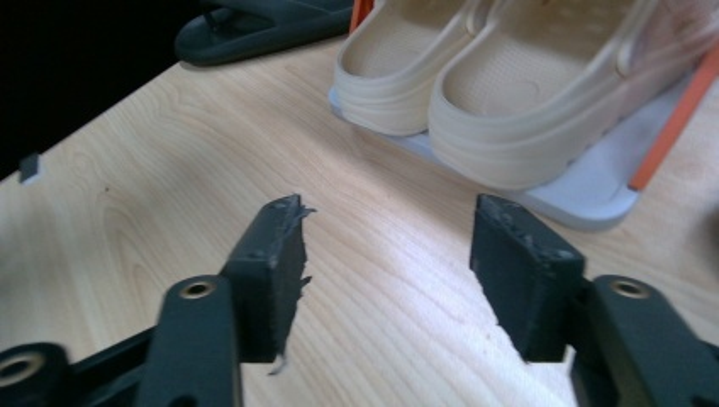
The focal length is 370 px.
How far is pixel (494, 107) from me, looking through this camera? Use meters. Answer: 0.227 m.
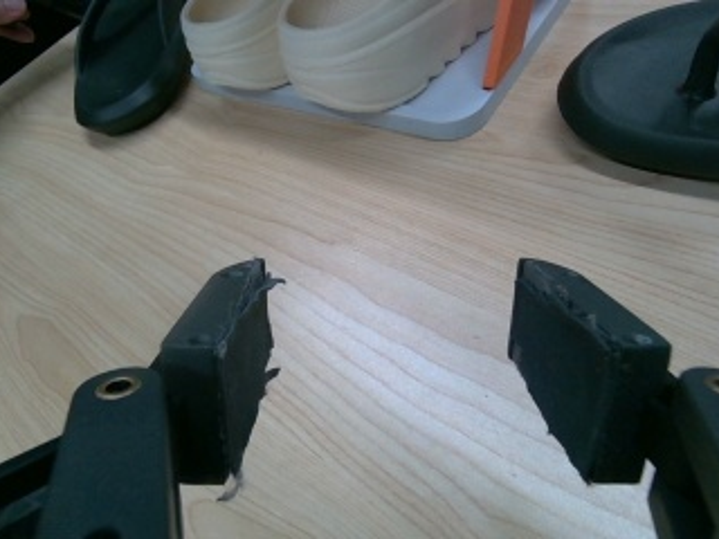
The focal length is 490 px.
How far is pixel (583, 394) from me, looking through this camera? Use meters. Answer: 0.078 m.
